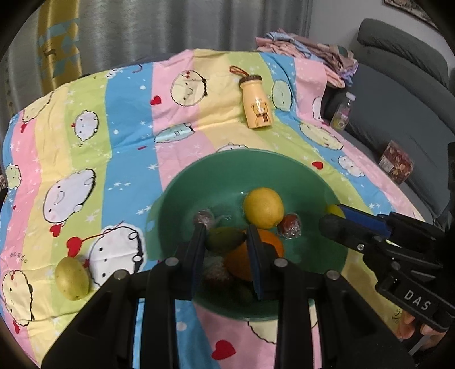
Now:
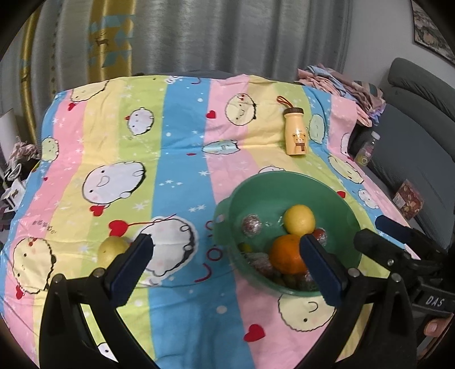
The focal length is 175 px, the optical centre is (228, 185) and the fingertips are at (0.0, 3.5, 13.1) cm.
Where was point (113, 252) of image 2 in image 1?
[64, 276]
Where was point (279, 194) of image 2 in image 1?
[235, 178]
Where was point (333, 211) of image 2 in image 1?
[306, 189]
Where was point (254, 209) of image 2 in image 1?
[207, 201]
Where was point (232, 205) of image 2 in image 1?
[170, 202]
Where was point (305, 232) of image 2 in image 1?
[271, 222]
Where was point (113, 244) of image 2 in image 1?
[63, 267]
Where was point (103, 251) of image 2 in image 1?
[57, 276]
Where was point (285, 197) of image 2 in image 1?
[243, 181]
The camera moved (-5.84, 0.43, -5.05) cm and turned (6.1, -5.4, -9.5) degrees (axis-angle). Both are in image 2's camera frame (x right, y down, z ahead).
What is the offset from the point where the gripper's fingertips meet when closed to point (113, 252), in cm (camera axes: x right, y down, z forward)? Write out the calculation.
Match in image 1: (64, 276)
Lens distortion: too large to triangulate
Depth by eye ≈ 17.6 cm
Right of the camera ≈ -14.7 cm
Down from the camera ≈ 8.5 cm
From the fingertips = (right, down, depth) − fingertips = (-14.7, 8.5, 17.6) − (0.0, 3.5, 13.1) = (-14.7, 5.0, 4.5) cm
Would closing now pinch that exact spot? no
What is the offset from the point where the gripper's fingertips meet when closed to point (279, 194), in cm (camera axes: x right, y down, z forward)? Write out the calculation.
Match in image 1: (235, 178)
Lens distortion: too large to triangulate
Depth by eye ≈ 29.9 cm
Right of the camera ≈ 9.1 cm
Down from the camera ≈ 1.6 cm
From the fingertips = (right, down, depth) − fingertips = (9.1, 1.6, 29.9) − (0.0, 3.5, 13.1) = (9.1, -1.9, 16.8) cm
Would closing now pinch that exact spot? no
